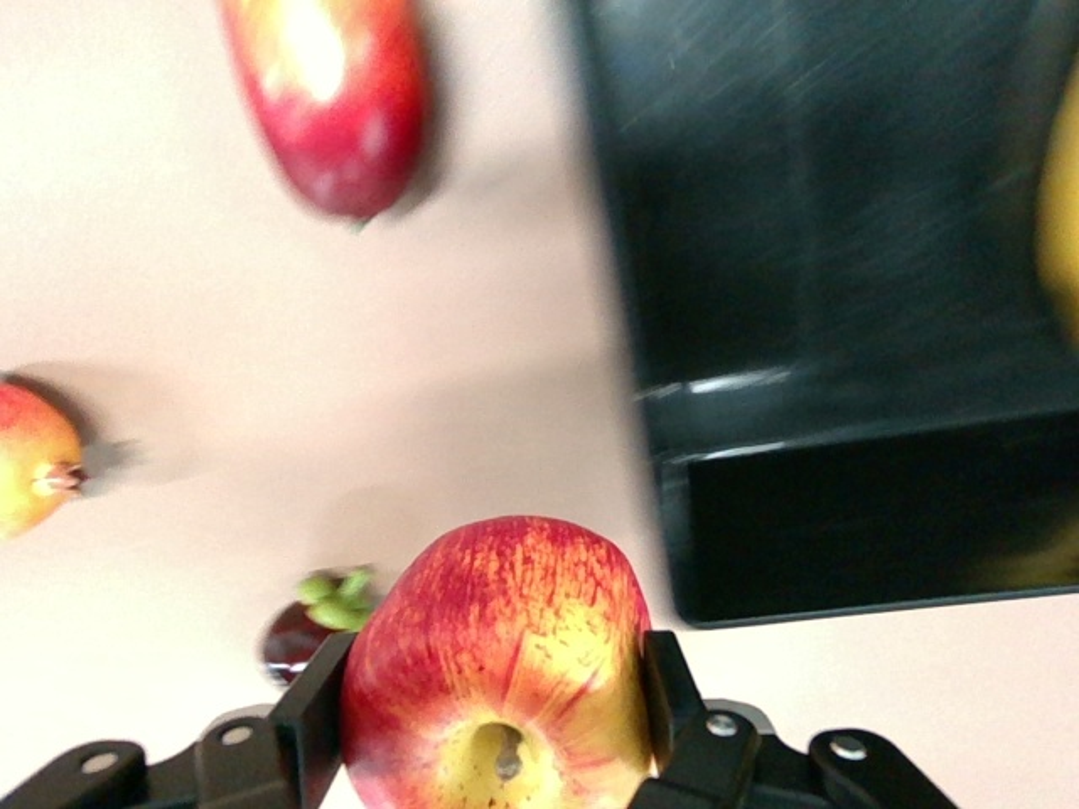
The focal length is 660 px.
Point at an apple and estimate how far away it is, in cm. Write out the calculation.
Pixel: (493, 691)
Edges: (348, 662), (639, 662)
Size in the image = 639 - 348 = 291 px
Physical size ~ 6.4 cm
Distance from the camera = focal length * physical size / size in the image = 660 * 6.4 / 291 = 14.5 cm
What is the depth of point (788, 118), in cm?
24.8
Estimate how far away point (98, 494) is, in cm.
36.9
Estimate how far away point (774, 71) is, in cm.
24.0
